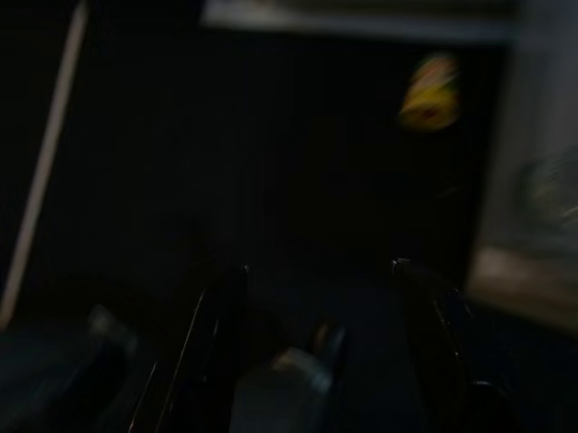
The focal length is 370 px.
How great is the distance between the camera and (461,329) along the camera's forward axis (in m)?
0.074

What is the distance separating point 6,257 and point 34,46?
0.478 meters

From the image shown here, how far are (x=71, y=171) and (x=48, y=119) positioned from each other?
0.432ft

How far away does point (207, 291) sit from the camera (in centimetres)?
8.8

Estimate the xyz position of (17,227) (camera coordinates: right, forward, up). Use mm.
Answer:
(-582, 781, -33)

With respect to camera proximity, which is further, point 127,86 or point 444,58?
point 127,86

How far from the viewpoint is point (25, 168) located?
0.793 meters

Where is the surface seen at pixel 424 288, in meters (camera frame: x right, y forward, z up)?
(0.033, 0.088, -0.018)

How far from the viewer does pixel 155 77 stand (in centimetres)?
79.4

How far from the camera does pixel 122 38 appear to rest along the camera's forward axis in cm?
81.5

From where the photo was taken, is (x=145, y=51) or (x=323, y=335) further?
(x=145, y=51)

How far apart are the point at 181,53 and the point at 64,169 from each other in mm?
357

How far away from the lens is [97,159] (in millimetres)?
783

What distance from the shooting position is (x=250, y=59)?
77.8 cm

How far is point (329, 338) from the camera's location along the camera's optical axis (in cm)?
63.7

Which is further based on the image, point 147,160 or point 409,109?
point 147,160

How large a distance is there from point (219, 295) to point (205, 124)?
0.731 meters

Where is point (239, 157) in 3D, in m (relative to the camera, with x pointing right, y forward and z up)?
(-0.102, 0.751, 0.113)

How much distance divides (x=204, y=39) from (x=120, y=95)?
22.0 centimetres

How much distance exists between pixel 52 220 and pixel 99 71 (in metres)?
0.342

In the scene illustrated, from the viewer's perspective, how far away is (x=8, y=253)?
77.7 cm
